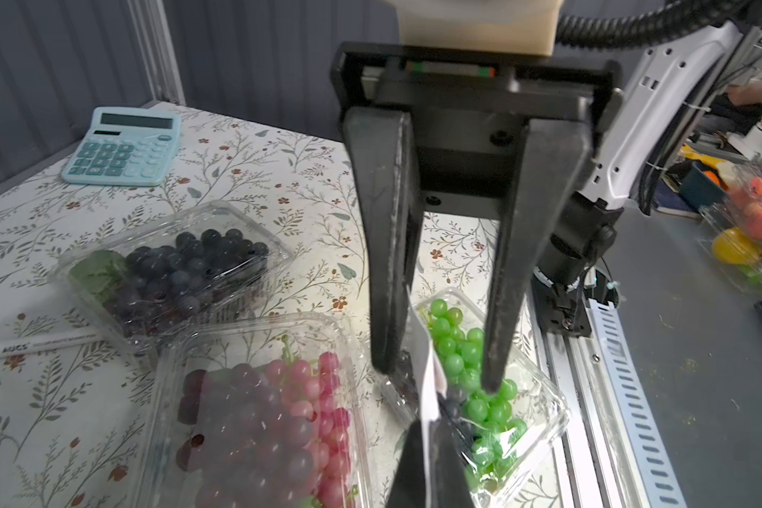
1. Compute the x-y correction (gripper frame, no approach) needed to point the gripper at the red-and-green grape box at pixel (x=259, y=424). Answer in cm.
12.5 left and 15.3 down
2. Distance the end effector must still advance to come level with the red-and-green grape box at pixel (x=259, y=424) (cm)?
11.7
